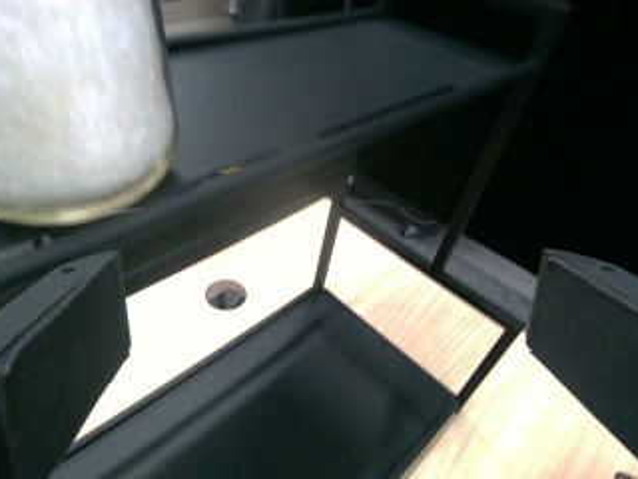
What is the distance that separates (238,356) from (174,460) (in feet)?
0.350

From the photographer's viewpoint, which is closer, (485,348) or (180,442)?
(180,442)

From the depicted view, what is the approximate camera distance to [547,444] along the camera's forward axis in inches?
16.15

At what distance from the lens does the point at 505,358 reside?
18.86 inches

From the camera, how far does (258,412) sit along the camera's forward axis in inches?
14.63

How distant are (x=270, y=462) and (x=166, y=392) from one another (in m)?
0.107

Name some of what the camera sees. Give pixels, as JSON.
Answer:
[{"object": "powder jar", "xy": [32, 98]}]

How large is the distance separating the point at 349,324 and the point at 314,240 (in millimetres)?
137

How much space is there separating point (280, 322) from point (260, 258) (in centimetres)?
9.9

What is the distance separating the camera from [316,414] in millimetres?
380

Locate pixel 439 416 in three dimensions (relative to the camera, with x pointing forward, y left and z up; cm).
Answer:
(39.5, -10.7, -15.8)

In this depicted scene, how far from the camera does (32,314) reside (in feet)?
0.214

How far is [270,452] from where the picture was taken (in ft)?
1.143

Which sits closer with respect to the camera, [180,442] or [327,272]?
[180,442]

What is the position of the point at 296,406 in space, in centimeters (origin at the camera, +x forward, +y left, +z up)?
(38.2, 2.1, -14.7)

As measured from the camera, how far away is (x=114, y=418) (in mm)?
342

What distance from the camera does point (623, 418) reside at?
0.256 feet
